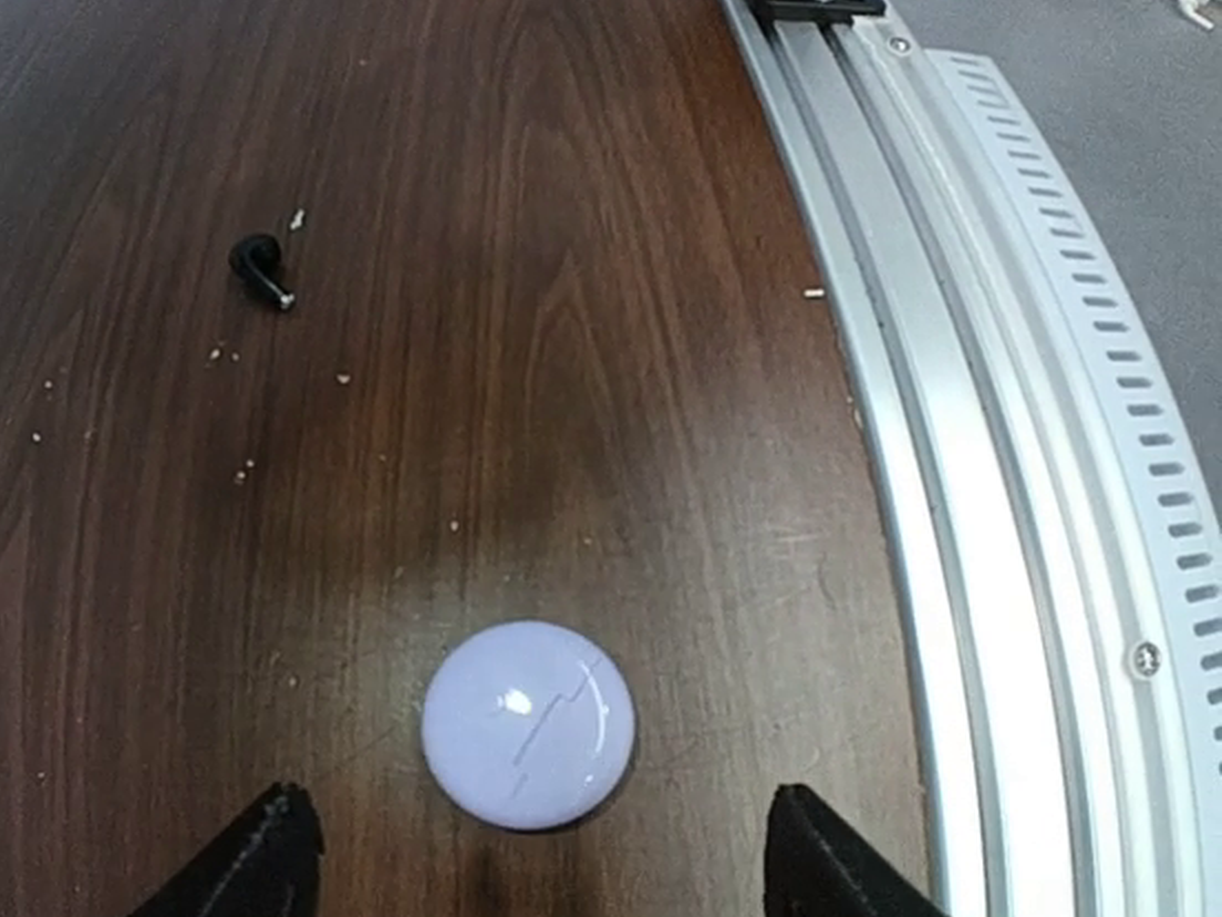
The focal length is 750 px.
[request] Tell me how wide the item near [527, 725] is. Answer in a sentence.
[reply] I'd say 4.9 cm.
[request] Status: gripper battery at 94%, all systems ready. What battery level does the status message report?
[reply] 94%
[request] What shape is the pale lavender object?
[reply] Round, with a domed top
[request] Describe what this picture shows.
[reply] A glossy pale lavender round object and a small black earbud-like item lie on a dark wood surface scattered with white crumbs, with a curved silver metal rail along the right and dark gripper tips at the bottom.
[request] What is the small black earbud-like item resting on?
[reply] The dark wood-grain surface
